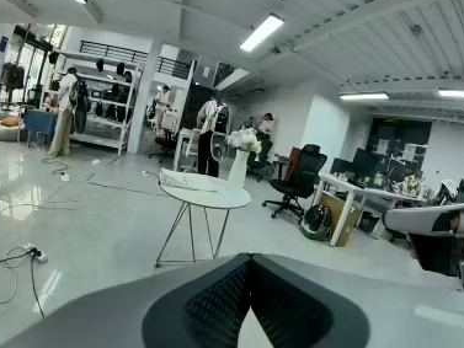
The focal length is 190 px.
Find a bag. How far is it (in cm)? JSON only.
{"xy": [316, 220], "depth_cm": 206.1}
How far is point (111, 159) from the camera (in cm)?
278.0
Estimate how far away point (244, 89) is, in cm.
598.9
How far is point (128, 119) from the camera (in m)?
3.391
